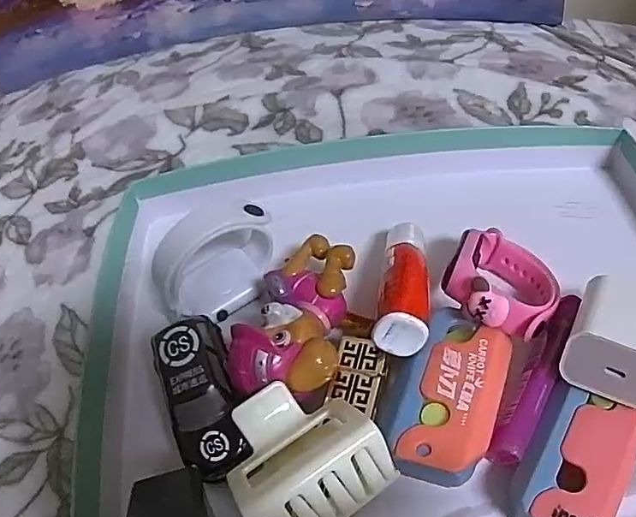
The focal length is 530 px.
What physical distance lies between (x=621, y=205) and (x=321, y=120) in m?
0.199

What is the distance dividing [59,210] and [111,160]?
52 mm

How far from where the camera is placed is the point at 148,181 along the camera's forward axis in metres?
0.284

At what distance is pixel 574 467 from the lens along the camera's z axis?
0.527 feet

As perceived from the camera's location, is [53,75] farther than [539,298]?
Yes

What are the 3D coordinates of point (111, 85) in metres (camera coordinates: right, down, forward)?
(-0.192, -0.168, 0.449)

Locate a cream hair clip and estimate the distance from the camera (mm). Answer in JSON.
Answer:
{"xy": [315, 466], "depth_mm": 150}

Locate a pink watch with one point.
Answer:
(502, 280)

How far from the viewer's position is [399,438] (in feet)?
0.584

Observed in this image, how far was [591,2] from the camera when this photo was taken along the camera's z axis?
0.470m

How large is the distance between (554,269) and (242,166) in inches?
6.78

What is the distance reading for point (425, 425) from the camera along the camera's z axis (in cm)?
18.0

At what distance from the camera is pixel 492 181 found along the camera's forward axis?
290mm

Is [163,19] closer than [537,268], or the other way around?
[537,268]

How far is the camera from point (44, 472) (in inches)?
8.31

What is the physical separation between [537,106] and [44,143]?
0.390 m

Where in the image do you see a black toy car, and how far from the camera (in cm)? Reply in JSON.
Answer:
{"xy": [194, 387], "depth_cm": 19.4}

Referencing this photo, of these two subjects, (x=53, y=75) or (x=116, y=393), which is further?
(x=53, y=75)

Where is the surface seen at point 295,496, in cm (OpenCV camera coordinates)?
(-0.8, 7.1, 14.7)

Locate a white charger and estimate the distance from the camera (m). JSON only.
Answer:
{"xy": [618, 341], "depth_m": 0.161}

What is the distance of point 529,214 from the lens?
0.889ft
